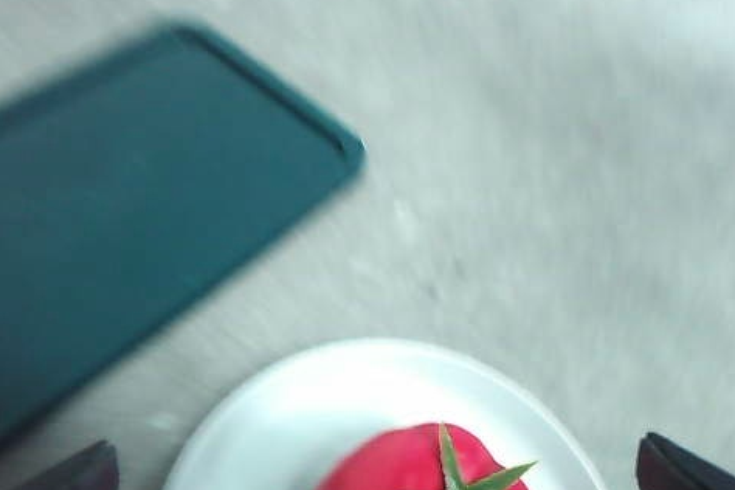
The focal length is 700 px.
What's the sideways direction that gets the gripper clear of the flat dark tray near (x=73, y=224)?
Right

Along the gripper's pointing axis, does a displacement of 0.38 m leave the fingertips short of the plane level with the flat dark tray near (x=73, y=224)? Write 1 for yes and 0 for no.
0

